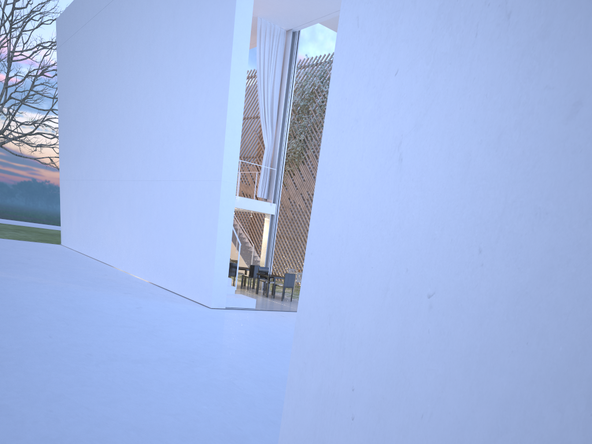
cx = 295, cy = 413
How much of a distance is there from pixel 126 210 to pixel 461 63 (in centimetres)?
785

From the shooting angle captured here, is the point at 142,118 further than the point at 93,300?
Yes

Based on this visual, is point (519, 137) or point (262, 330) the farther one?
point (262, 330)

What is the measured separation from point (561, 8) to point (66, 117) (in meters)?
11.8

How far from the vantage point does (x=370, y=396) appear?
3.25ft

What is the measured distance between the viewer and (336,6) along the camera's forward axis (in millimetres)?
6041

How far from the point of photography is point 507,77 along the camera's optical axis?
0.70m

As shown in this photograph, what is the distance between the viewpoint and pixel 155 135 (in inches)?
253

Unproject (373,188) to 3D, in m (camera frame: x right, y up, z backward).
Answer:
(0.15, 0.44, -0.93)

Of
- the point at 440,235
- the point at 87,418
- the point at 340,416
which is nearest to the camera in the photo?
the point at 440,235

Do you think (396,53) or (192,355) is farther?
(192,355)

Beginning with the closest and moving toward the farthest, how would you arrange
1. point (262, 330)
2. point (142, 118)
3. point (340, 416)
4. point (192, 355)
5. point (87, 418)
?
1. point (340, 416)
2. point (87, 418)
3. point (192, 355)
4. point (262, 330)
5. point (142, 118)

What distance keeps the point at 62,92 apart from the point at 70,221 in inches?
98.7

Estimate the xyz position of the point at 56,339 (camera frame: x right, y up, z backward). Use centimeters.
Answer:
(-172, 53, -342)

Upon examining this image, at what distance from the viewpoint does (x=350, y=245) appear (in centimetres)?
99

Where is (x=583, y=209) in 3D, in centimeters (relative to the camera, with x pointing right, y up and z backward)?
(39, 28, -64)

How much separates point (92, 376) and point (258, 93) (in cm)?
626

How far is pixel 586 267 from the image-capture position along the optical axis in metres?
0.65

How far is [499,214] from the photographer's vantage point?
73 cm

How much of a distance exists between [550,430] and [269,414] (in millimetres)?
1967

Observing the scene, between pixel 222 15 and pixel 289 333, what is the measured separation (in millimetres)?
3304

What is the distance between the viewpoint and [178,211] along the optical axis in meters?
6.09

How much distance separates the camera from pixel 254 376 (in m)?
3.25
